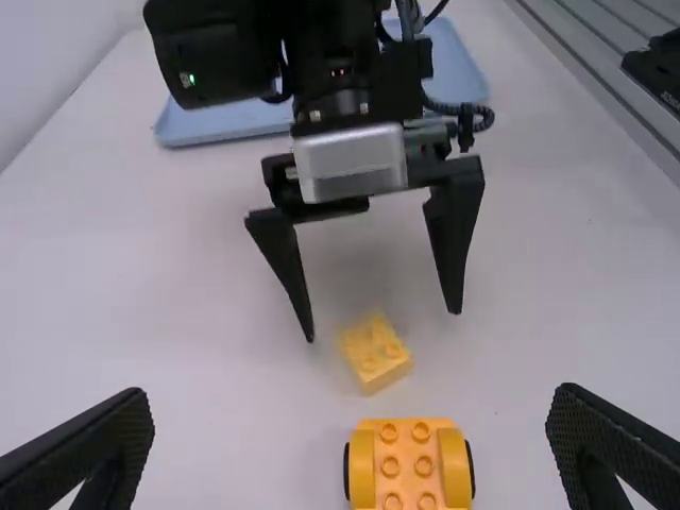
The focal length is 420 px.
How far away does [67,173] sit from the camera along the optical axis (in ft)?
1.50

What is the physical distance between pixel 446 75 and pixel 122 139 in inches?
15.67

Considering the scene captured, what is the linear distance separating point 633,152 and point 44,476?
45.6 centimetres

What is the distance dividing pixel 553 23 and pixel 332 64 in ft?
1.68

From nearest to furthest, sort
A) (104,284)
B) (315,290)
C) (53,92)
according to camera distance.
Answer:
(315,290) → (104,284) → (53,92)

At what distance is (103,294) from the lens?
325 millimetres

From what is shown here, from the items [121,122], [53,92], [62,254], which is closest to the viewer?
[62,254]

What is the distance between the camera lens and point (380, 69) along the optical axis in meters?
0.20

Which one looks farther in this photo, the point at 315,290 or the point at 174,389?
the point at 315,290

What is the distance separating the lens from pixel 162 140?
1.519ft

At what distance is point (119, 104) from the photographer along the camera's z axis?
56.0 centimetres

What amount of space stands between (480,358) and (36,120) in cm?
63.5

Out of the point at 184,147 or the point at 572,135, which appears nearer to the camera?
the point at 572,135

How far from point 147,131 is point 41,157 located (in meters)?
0.12

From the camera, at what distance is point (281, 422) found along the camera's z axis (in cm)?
24.1

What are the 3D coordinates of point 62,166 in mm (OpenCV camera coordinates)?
(-327, -106, 468)

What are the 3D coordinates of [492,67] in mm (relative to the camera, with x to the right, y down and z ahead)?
(181, -242, 519)

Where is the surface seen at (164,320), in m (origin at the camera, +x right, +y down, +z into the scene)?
(-0.135, 0.045, 0.302)

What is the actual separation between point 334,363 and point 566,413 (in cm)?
18.7

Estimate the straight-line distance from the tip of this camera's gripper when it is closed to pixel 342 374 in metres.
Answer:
0.17

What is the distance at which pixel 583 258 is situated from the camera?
298 mm

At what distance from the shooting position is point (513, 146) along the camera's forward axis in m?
0.40

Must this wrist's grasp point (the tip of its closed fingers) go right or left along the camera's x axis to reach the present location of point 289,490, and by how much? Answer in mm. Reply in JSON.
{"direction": "left", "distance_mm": 32}

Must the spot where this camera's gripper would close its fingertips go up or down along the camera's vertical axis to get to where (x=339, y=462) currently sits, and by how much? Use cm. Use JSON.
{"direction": "down", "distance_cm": 7.5}

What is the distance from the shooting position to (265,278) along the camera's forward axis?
318 millimetres

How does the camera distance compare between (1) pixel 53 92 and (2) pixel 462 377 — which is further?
(1) pixel 53 92

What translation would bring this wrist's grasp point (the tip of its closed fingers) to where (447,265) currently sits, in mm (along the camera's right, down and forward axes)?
(54, -31, 134)
